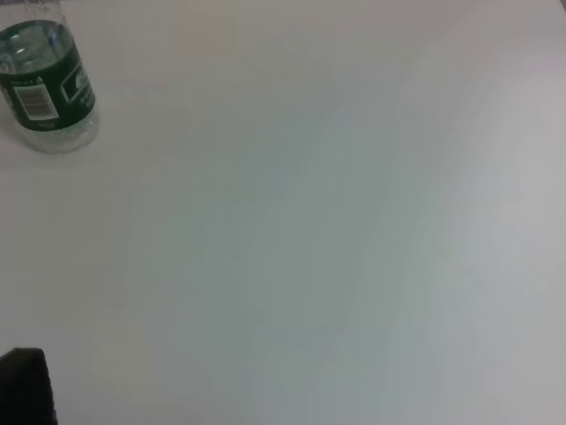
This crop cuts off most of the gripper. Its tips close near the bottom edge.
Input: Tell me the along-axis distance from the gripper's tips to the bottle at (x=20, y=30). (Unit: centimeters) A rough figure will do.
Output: 31 cm
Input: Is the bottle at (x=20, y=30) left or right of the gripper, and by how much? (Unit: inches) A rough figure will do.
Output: left by 7 in
